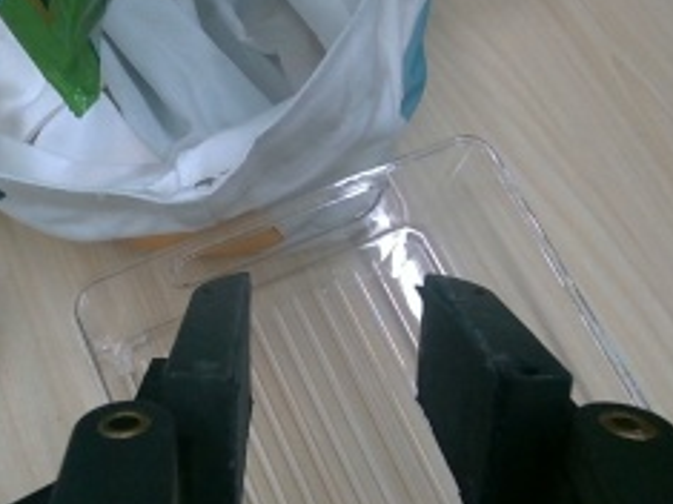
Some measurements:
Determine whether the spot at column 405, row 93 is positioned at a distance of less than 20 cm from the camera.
no
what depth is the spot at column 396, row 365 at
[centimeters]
27.6 cm
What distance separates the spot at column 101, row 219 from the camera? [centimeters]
20.7 cm
